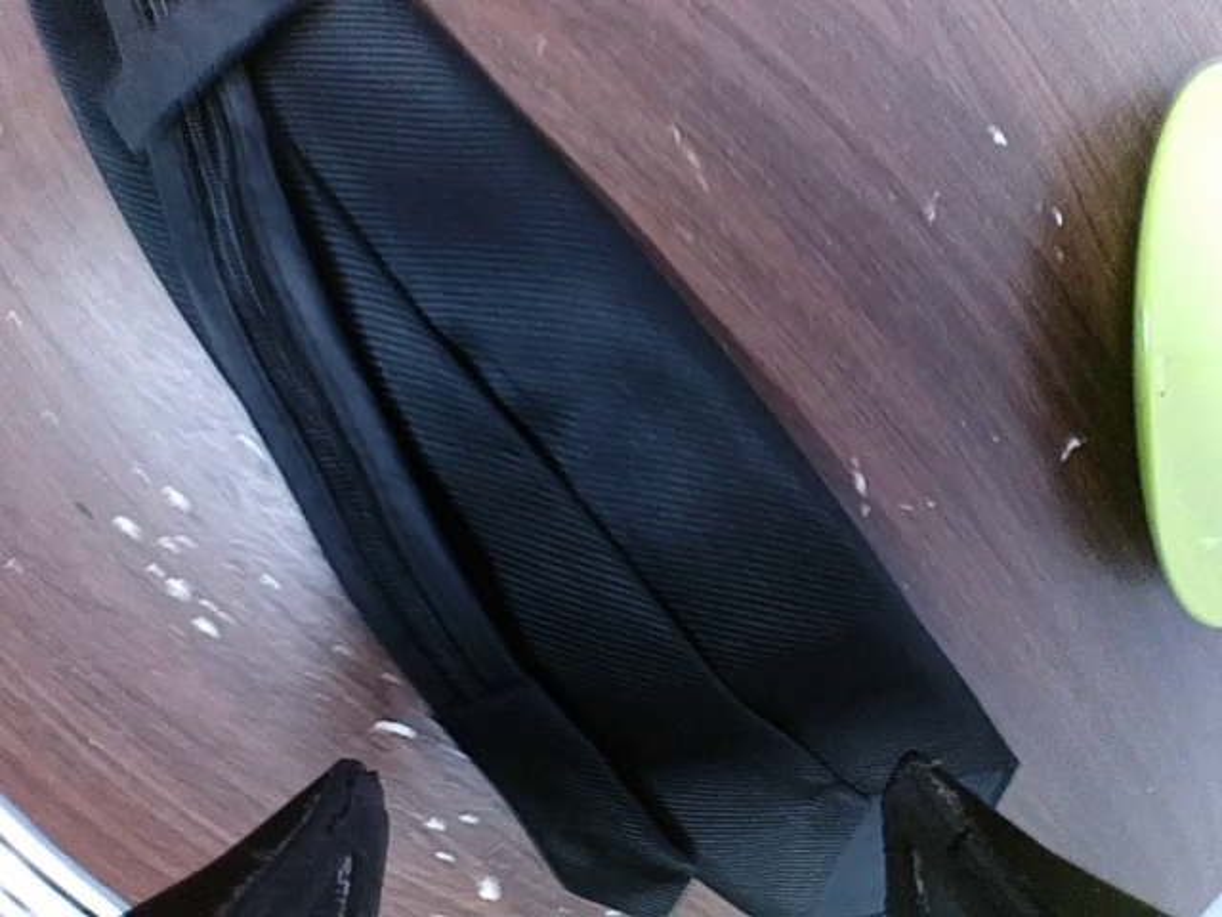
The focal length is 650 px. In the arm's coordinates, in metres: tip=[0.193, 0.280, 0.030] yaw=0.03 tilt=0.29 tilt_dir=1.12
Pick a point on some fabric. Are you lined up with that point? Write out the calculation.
Fabric: pixel (569, 520)
Spot straight below the gripper: (615, 733)
Gap right in the picture ≈ -0.007 m
Gap up in the picture ≈ 0.042 m
Picture right, in the arm's axes = (cos(yaw), sin(yaw)) = (cos(0.03), sin(0.03)) = (1.000, 0.030)
Picture up, in the arm's axes = (-sin(yaw), cos(yaw)) = (-0.030, 1.000)
Move = gap right × picture right + gap up × picture up = -0.007 × (1.000, 0.030) + 0.042 × (-0.030, 1.000) = (-0.008, 0.042) m
Target = tip + move = (0.193, 0.280) + (-0.008, 0.042) = (0.185, 0.322) m
Distance to move = √((-0.008)² + 0.042²) = 0.043 m
Lined up (within 0.02 m)? 0.043 ≥ 0.02, so no
